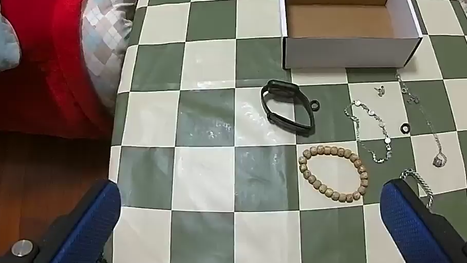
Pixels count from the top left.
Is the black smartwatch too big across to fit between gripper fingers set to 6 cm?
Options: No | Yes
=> Yes
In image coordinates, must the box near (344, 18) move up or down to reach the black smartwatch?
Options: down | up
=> down
